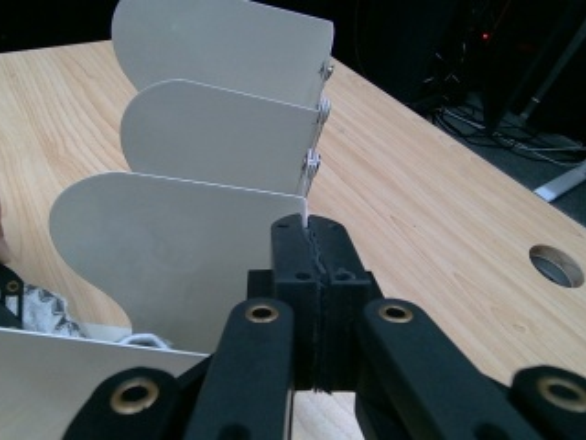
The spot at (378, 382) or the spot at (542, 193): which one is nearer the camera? spot at (378, 382)
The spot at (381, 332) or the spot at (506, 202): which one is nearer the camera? spot at (381, 332)
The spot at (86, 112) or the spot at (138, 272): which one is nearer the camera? spot at (138, 272)
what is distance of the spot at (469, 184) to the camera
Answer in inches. 17.4
